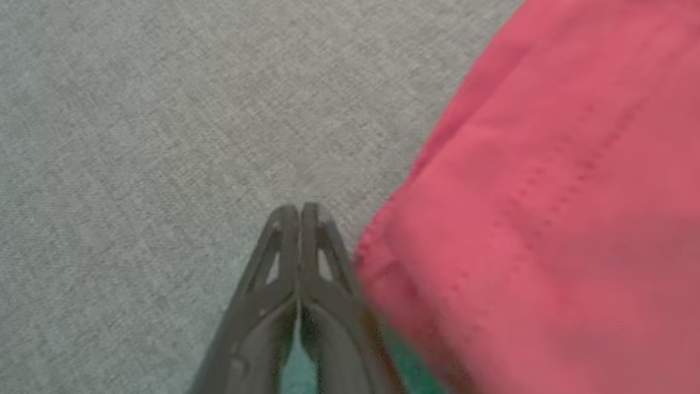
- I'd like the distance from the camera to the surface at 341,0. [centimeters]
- I'd estimate 14.9 centimeters.
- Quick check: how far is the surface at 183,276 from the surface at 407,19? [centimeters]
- roughly 9.6 centimeters
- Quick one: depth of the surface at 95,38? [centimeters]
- Around 14.6 centimeters.
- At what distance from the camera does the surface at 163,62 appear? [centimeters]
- The camera is 14.0 centimeters from the surface at 163,62.
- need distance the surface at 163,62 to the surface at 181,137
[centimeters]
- Roughly 2.9 centimeters.
